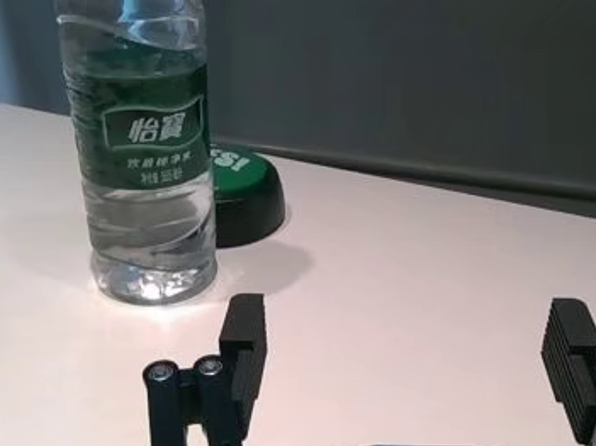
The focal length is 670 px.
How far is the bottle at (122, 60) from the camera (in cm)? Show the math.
True size ~ 5.7 cm
Edge pixels: (63, 68), (204, 50)
Size in the image = sqrt((204 - 63)**2 + (68 - 50)**2) = 142 px
Distance = focal length * true size / size in the image = 670 * 5.7 / 142 = 26.9 cm
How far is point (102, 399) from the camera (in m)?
0.275
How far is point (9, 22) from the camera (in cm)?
70.6
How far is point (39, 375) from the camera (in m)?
0.284
